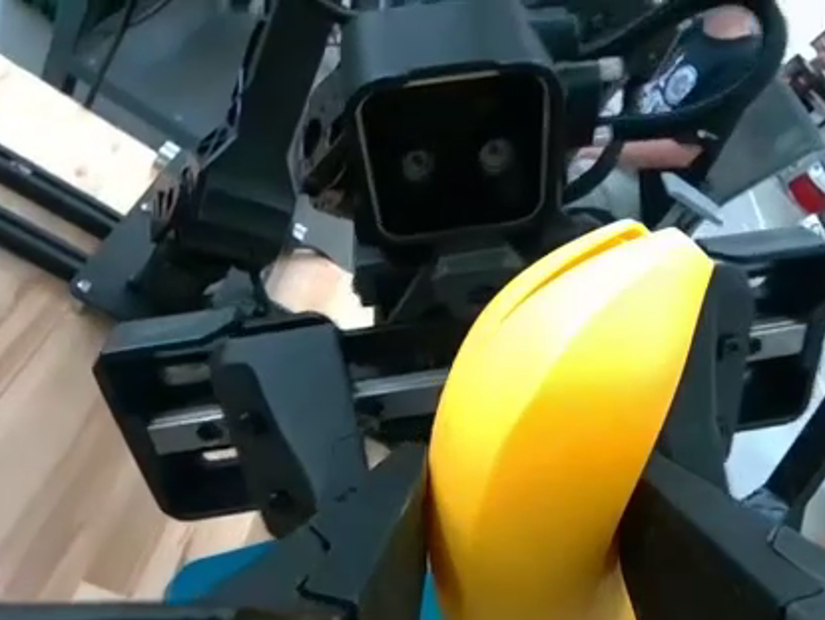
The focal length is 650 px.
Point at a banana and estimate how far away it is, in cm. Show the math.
Location: (558, 439)
Endpoints: (427, 454), (639, 478)
Span in pixels = √((639 − 427)² + (478 − 454)²) = 213 px
Real span ≈ 3.0 cm
Depth = focal length × real span / span in pixels = 650 × 3.0 / 213 = 9.2 cm
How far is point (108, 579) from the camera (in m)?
0.413
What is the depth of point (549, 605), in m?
0.091
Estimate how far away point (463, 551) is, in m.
0.088
